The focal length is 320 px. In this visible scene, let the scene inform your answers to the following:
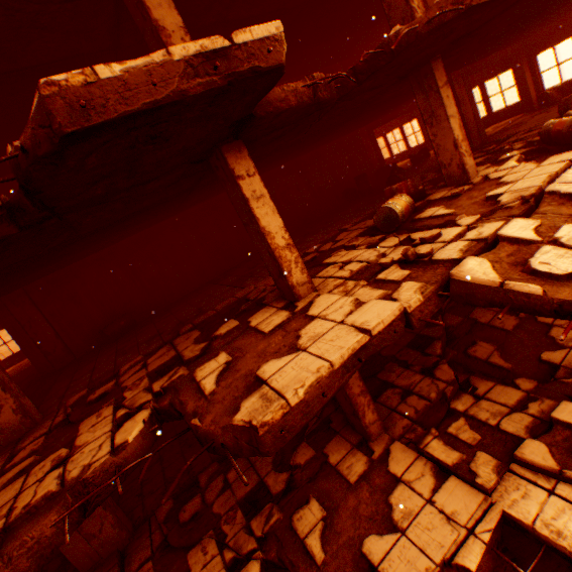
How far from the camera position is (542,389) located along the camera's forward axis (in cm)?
572

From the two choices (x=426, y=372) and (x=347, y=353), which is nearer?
(x=347, y=353)

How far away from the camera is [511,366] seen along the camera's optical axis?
6602mm

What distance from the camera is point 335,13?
942 cm

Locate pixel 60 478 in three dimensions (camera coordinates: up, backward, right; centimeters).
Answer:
(-218, -386, -256)

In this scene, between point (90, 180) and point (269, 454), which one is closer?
point (269, 454)

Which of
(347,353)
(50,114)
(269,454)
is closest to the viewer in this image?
(50,114)

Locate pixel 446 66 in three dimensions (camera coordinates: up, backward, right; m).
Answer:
(6.10, -8.55, 4.45)

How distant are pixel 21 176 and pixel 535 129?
466 inches

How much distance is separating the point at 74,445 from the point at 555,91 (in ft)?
57.6

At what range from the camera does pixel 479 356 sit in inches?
278

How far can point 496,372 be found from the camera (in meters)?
6.65

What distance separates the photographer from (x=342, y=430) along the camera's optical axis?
6.68m

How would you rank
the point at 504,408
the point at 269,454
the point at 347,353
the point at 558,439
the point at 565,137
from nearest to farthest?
the point at 269,454 < the point at 347,353 < the point at 558,439 < the point at 504,408 < the point at 565,137

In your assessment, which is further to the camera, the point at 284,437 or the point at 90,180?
the point at 90,180

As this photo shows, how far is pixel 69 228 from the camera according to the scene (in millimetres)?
5227

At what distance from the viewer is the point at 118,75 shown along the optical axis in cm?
231

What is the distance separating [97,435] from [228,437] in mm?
2309

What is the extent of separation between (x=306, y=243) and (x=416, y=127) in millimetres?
59730

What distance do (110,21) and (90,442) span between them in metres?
6.88

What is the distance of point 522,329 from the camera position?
731 cm

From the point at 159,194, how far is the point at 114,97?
3842mm

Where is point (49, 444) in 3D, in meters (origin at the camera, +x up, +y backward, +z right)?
(-2.42, -5.20, -3.62)
